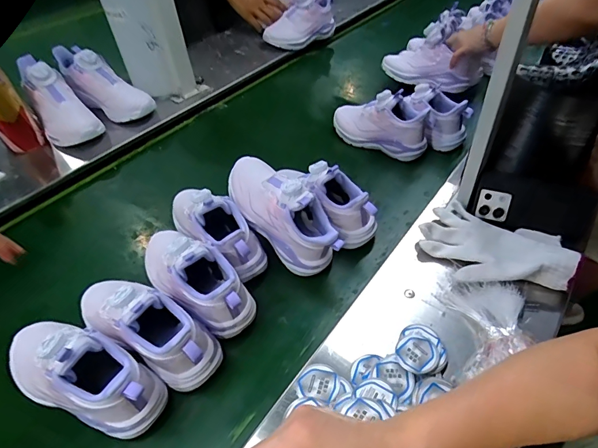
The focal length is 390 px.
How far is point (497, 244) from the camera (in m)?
0.528
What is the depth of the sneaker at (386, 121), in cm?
77.8
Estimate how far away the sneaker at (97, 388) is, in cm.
42.7
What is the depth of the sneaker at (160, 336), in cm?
46.6
